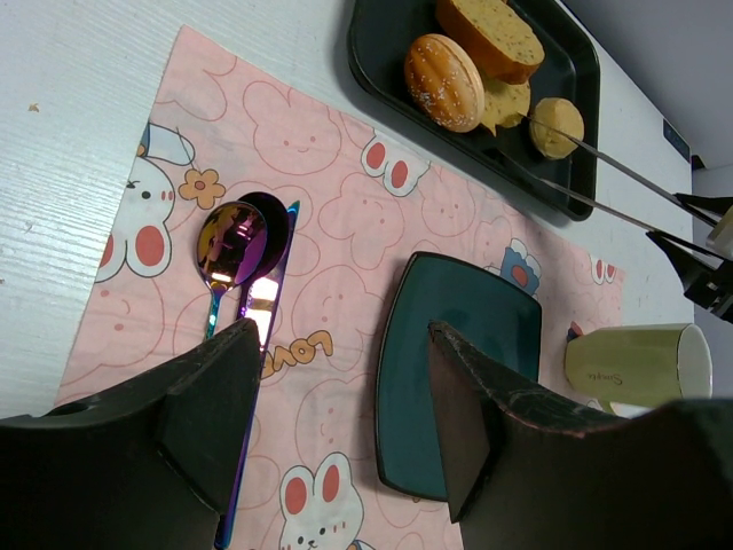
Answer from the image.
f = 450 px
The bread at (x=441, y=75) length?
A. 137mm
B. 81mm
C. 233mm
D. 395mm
B

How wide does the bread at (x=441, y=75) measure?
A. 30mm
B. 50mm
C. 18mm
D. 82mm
B

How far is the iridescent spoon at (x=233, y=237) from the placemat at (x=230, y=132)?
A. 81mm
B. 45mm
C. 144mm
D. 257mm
A

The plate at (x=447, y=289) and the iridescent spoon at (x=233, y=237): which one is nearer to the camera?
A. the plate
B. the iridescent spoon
B

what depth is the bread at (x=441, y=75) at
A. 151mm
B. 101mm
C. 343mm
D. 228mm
C

